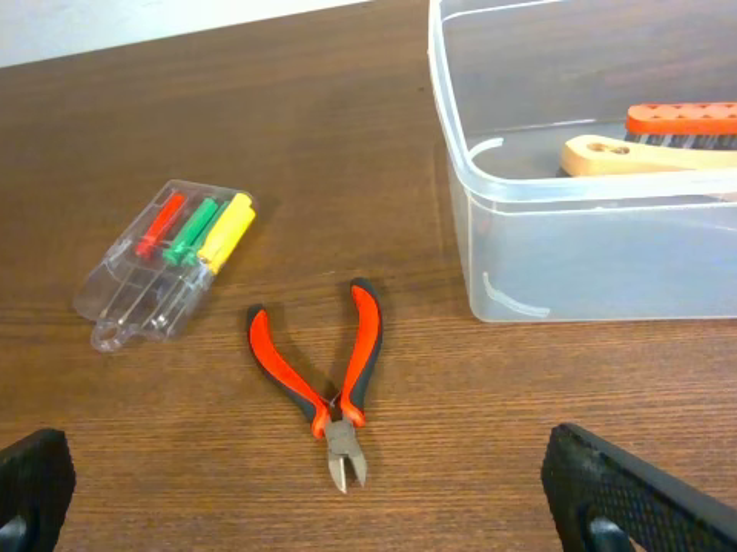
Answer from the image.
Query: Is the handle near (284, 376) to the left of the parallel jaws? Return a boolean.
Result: True
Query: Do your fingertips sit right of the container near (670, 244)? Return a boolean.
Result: False
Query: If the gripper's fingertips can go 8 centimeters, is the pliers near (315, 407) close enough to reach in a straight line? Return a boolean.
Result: False
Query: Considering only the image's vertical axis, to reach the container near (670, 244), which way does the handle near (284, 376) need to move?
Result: Up.
